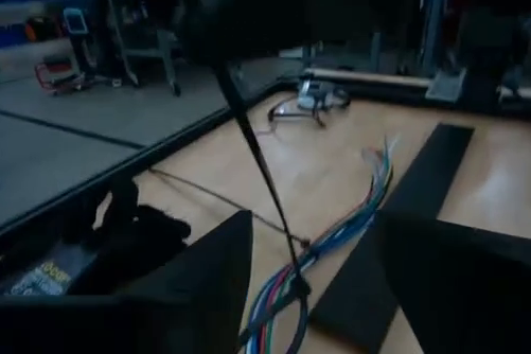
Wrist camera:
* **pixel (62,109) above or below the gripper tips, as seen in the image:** above
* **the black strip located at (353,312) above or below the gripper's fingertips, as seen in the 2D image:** below
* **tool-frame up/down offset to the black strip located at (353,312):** 12.2 centimetres down
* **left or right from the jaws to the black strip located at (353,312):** right
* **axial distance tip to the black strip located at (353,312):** 9.4 centimetres
